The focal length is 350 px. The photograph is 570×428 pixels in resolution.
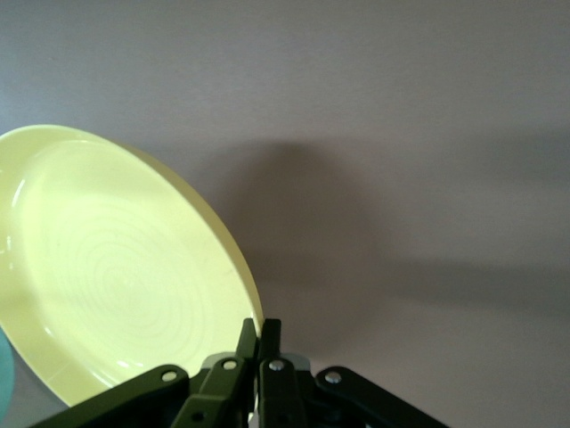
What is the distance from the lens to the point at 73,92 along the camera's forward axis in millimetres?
308

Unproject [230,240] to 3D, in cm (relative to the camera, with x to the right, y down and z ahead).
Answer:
(-2.4, 1.0, 14.3)

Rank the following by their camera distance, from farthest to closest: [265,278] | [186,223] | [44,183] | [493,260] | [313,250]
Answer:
[265,278]
[313,250]
[493,260]
[44,183]
[186,223]

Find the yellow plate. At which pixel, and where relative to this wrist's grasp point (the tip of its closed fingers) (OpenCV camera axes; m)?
(117, 277), offset (-0.081, -0.026, 0.022)

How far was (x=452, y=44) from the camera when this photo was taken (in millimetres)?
201

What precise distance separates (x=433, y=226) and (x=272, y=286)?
135mm

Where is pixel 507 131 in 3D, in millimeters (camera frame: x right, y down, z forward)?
(131, -50, 204)

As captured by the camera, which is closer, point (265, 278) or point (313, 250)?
point (313, 250)

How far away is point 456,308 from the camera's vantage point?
243 millimetres

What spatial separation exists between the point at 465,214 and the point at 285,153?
0.426 ft

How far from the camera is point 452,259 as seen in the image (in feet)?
0.77

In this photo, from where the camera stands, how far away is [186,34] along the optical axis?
0.26 m

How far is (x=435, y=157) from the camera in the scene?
22.1 centimetres

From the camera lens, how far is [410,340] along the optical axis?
0.858ft

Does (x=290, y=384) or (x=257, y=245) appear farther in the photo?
(x=257, y=245)

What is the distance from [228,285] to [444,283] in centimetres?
16.0

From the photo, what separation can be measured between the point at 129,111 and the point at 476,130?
26.7 cm

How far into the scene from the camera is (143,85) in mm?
281
